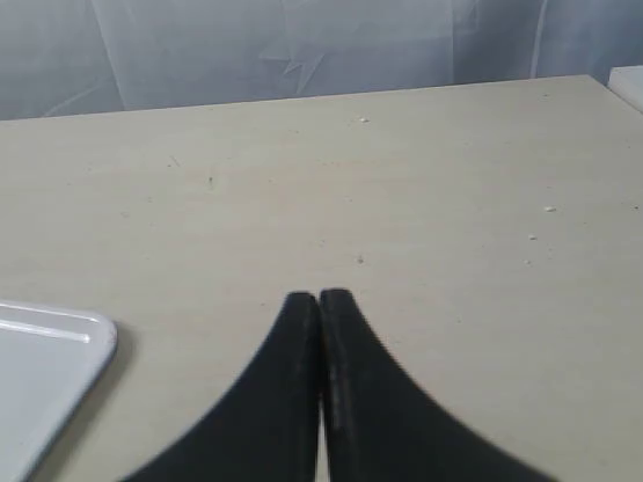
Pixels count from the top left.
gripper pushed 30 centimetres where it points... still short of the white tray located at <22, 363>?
no
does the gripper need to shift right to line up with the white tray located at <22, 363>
no
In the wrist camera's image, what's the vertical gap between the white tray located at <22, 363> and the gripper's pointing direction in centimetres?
According to the wrist camera, the white tray located at <22, 363> sits relative to the claw's center line at 16.1 centimetres down.
